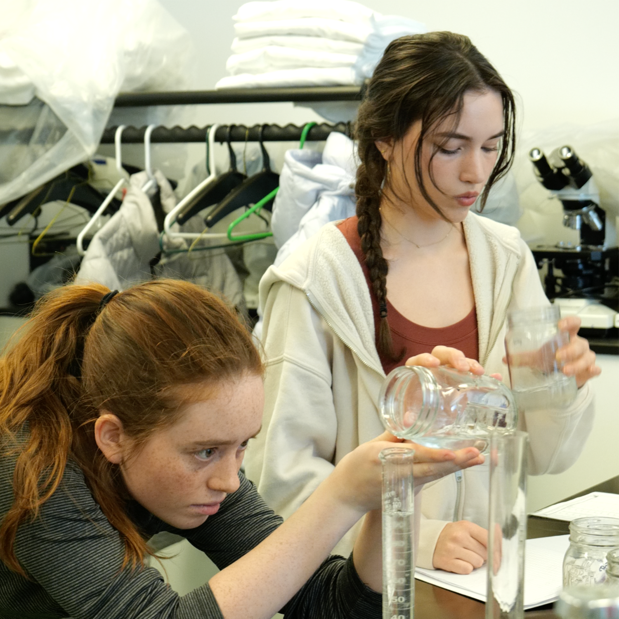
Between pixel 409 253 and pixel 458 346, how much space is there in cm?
18

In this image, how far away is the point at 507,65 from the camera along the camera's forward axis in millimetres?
2191

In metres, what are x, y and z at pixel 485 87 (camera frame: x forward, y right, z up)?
(1.23, 0.27, 0.34)

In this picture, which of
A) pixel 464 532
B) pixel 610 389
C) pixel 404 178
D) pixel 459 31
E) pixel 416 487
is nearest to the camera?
pixel 416 487

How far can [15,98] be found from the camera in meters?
2.04

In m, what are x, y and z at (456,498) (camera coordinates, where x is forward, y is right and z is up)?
(1.24, 0.23, -0.30)

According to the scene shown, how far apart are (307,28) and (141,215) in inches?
24.3

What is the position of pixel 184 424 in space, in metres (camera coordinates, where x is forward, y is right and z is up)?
(0.88, -0.14, -0.13)

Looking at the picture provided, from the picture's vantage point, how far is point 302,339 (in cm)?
124

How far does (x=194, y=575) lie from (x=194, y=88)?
1.57 meters

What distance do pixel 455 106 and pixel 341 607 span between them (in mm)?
732

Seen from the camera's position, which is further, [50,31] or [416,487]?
[50,31]

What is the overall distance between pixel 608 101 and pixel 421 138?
111 centimetres

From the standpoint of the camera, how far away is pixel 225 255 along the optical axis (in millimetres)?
2090

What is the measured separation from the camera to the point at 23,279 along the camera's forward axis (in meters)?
2.44

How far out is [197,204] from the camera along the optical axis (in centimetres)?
204

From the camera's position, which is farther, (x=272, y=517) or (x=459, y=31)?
(x=459, y=31)

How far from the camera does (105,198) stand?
2.23 meters

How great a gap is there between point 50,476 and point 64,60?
1466 millimetres

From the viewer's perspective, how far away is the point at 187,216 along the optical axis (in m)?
2.03

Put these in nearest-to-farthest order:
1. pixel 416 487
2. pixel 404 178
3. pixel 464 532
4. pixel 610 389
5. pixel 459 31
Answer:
pixel 416 487, pixel 464 532, pixel 404 178, pixel 610 389, pixel 459 31

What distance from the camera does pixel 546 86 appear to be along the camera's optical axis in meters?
2.15

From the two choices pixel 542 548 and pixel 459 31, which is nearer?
pixel 542 548
